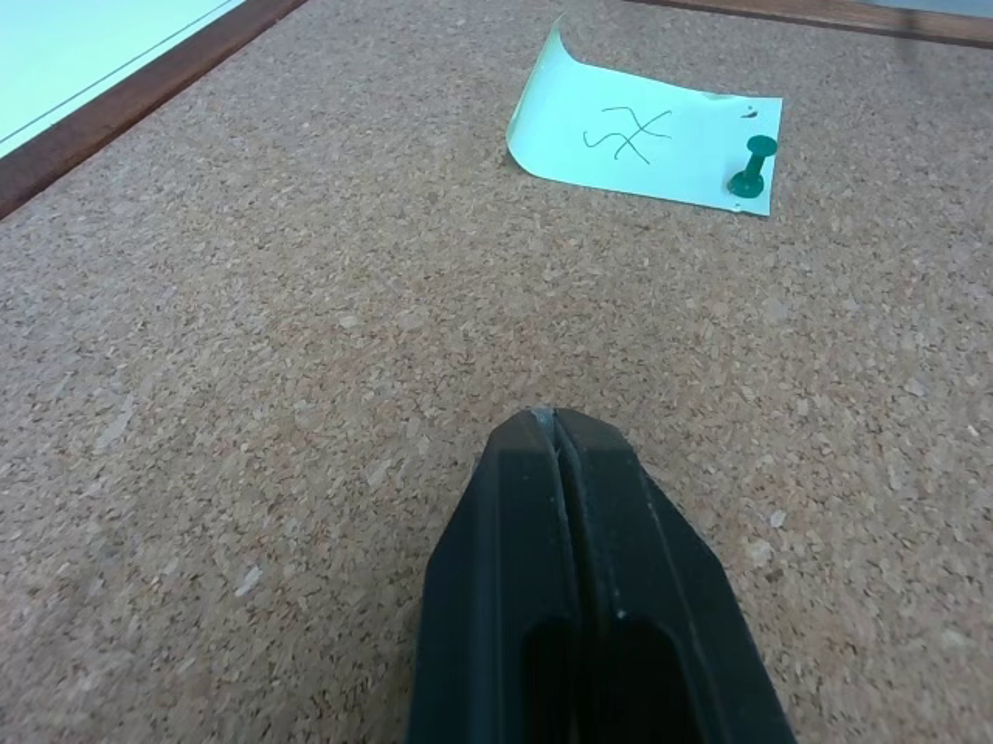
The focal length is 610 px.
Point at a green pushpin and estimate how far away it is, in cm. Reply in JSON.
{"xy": [747, 185], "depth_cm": 14.6}
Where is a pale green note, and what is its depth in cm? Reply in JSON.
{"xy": [598, 127], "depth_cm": 16.6}
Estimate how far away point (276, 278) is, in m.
0.131
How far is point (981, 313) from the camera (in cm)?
12.3
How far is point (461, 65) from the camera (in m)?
0.189
